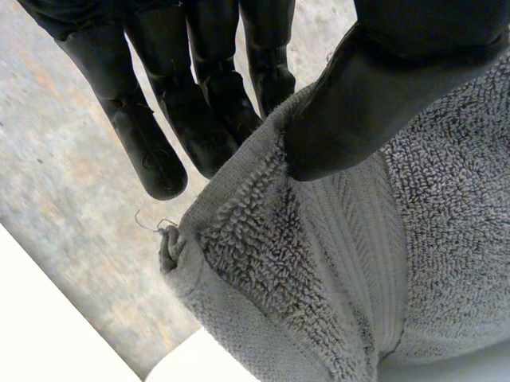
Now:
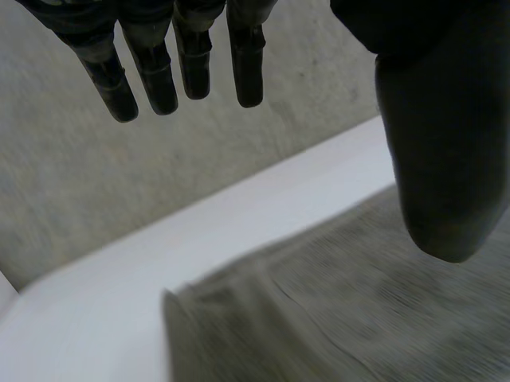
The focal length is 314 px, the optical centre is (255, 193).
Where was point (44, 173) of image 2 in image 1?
[146, 276]
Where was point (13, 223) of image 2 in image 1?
[129, 321]
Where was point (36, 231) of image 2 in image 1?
[147, 325]
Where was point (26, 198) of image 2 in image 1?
[136, 299]
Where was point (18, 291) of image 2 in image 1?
[142, 380]
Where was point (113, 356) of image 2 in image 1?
out of view
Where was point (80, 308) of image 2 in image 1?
out of view
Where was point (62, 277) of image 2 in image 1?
[175, 362]
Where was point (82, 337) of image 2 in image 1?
out of view
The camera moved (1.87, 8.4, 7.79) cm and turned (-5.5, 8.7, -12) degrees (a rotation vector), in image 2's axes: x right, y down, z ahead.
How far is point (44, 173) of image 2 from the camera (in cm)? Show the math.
In image 1: (146, 276)
Lens distortion: small
Corrected for the turn = (146, 276) rotated by (5.5, -8.7, 12) degrees = (79, 219)
Disparity in y = 219 - 173 = 46 px
Pixels from centre = 219 - 193 = 26 px
Depth = (focal length * move down - pixels from centre * move ahead) / disparity = (314 * 8.4 - 26 * 7.79) / 46 = (2637.6 - 202.54) / 46 = 2435.06 / 46 = 52.9 cm
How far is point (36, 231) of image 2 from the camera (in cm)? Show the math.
In image 1: (147, 325)
Lens distortion: small
Corrected for the turn = (147, 325) rotated by (5.5, -8.7, 12) degrees = (71, 268)
Disparity in y = 268 - 231 = 37 px
Pixels from centre = 268 - 193 = 75 px
Depth = (focal length * move down - pixels from centre * move ahead) / disparity = (314 * 8.4 - 75 * 7.79) / 37 = (2637.6 - 584.25) / 37 = 2053.35 / 37 = 55.5 cm
